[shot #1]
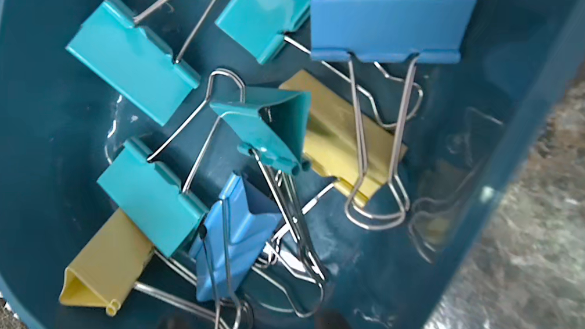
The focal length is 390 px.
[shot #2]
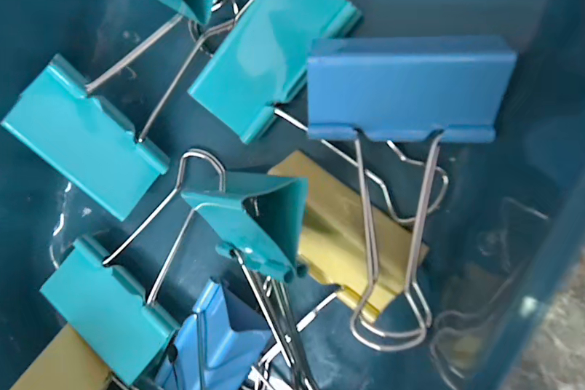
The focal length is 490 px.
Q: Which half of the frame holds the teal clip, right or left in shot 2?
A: left
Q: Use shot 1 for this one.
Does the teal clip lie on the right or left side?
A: left
